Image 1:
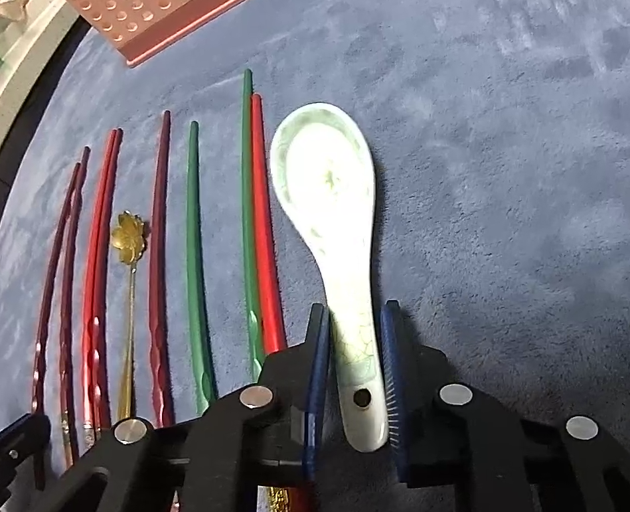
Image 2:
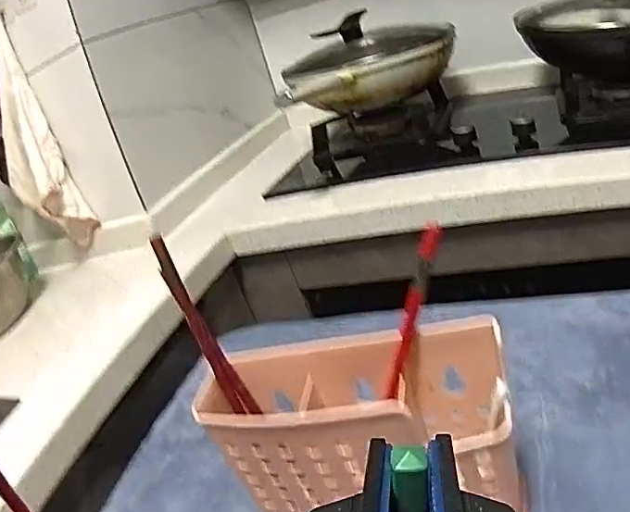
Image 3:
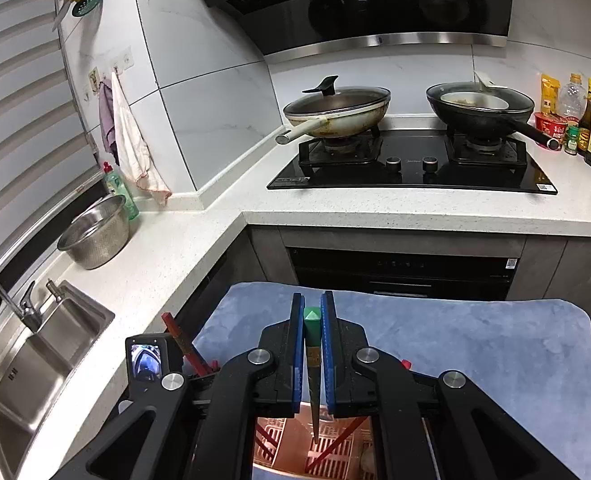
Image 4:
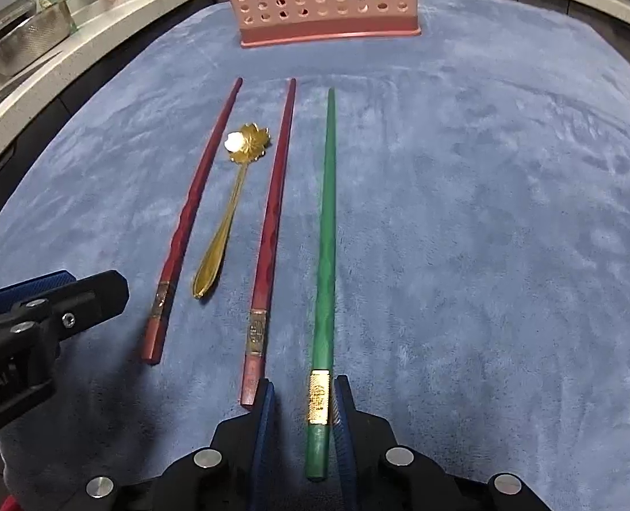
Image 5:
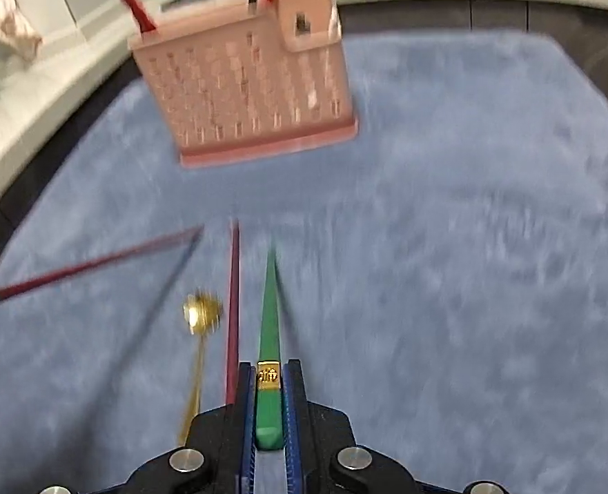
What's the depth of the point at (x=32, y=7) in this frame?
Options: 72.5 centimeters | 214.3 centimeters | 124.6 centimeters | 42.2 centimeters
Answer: 72.5 centimeters
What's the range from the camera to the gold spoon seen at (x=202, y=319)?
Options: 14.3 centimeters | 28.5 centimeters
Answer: 28.5 centimeters
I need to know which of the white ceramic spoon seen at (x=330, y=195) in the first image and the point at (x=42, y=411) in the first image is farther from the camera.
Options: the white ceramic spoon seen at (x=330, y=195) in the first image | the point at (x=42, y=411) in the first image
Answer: the point at (x=42, y=411) in the first image
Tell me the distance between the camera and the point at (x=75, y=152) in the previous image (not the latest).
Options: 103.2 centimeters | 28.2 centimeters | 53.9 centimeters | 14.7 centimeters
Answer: 28.2 centimeters
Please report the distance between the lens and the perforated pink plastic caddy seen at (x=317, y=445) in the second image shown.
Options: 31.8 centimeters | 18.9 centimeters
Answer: 31.8 centimeters
